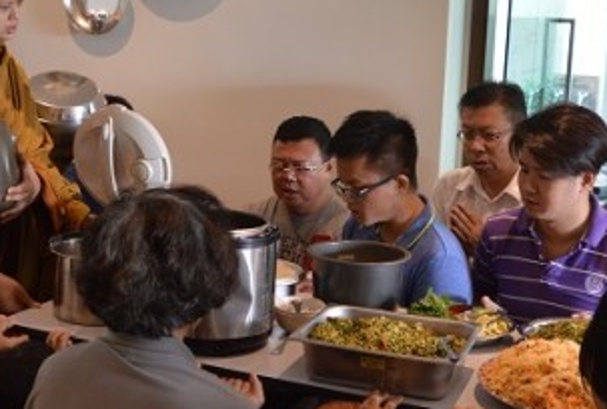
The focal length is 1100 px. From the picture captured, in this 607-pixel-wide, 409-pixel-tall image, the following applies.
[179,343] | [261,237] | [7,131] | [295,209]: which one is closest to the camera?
[179,343]

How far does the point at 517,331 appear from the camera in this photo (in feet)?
7.04

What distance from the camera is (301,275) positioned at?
2.49 meters

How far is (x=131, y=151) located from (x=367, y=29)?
1.62m

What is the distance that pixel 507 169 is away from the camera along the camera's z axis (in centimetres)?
312

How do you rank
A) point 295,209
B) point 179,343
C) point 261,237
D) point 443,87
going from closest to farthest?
point 179,343 < point 261,237 < point 295,209 < point 443,87

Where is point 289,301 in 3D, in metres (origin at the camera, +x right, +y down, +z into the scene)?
(-0.03, 0.19, 2.22)

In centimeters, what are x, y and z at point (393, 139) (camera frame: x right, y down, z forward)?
(20, -14, 241)

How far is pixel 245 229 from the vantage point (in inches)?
79.1

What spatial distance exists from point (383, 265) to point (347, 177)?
384 mm

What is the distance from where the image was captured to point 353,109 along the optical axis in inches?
150

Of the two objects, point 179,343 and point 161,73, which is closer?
point 179,343

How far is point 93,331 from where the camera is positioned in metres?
2.06

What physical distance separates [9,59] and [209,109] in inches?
43.8

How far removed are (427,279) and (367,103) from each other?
1.52 m

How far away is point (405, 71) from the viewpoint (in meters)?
3.71

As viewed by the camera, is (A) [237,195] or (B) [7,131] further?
(A) [237,195]

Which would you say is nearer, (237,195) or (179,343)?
(179,343)

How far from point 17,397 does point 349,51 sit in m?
2.24

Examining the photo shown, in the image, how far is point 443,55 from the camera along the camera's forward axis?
365cm

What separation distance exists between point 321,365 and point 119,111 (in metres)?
0.80

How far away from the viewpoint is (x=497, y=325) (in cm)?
212

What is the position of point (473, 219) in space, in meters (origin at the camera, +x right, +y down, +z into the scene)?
(0.45, 0.04, 2.97)
